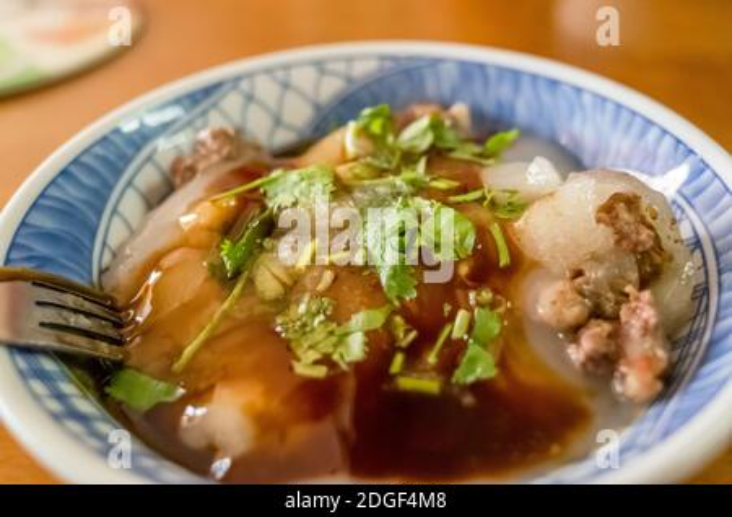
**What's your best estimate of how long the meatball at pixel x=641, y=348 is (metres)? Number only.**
0.024

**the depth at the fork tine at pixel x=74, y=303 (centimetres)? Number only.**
28.9

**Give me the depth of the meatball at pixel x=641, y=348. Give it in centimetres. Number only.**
27.0

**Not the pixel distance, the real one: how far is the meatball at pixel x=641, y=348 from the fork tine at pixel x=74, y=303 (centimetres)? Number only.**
13.3

